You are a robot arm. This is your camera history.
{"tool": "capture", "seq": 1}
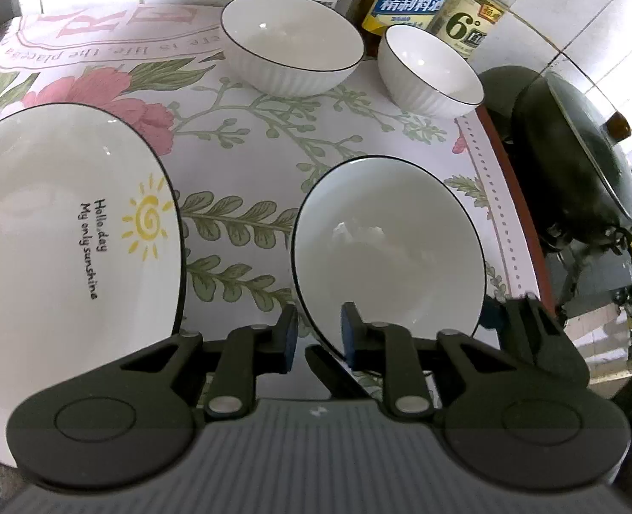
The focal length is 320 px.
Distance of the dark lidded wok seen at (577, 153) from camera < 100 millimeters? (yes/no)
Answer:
No.
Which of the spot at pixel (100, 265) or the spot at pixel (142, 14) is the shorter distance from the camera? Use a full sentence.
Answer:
Looking at the spot at pixel (100, 265) and the spot at pixel (142, 14), what sits nearer the lens is the spot at pixel (100, 265).
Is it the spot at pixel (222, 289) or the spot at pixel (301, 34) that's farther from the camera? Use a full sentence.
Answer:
Seen from the camera, of the spot at pixel (222, 289) and the spot at pixel (301, 34) the further one is the spot at pixel (301, 34).
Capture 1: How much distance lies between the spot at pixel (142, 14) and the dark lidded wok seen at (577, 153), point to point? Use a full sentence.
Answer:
The dark lidded wok seen at (577, 153) lies at a distance from the spot at pixel (142, 14) of about 514 millimeters.
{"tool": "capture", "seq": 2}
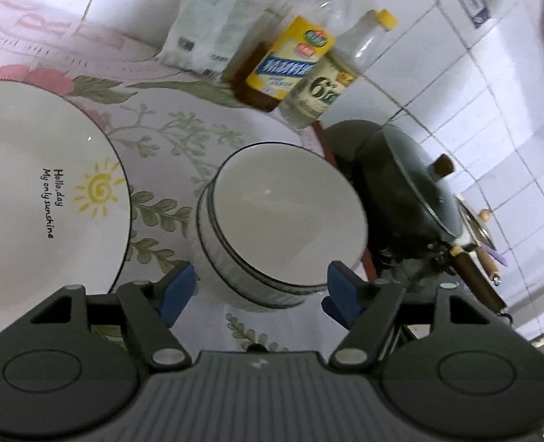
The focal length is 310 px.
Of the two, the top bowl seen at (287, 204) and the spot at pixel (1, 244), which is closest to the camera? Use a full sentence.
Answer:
Of the spot at pixel (1, 244) and the top bowl seen at (287, 204), the one nearer the lens is the spot at pixel (1, 244).
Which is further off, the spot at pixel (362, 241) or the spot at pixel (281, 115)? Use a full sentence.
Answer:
In terms of distance to the camera, between the spot at pixel (362, 241) and the spot at pixel (281, 115) the larger belongs to the spot at pixel (281, 115).
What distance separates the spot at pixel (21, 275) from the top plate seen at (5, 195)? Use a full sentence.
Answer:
The real-world distance between the spot at pixel (21, 275) and the top plate seen at (5, 195) is approximately 59 millimeters.
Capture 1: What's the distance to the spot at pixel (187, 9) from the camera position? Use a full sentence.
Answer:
The estimated depth of the spot at pixel (187, 9) from the camera is 257 millimeters.
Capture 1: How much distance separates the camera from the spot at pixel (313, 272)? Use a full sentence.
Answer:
The spot at pixel (313, 272) appears at a camera distance of 166 millimeters.
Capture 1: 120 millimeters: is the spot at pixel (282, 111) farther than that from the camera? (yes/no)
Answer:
Yes.
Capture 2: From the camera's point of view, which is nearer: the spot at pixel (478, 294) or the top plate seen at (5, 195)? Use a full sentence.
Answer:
Of the top plate seen at (5, 195) and the spot at pixel (478, 294), the one nearer the lens is the top plate seen at (5, 195).
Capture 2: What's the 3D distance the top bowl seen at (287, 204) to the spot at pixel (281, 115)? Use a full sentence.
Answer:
The direct distance between the top bowl seen at (287, 204) and the spot at pixel (281, 115) works out to 314 millimeters.
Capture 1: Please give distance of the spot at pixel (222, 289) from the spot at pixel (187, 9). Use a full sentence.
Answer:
The segment joining the spot at pixel (222, 289) and the spot at pixel (187, 9) has a length of 319 millimeters.
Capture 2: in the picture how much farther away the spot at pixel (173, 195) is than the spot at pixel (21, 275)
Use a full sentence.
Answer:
With the spot at pixel (21, 275) set to zero depth, the spot at pixel (173, 195) sits at 141 millimeters.
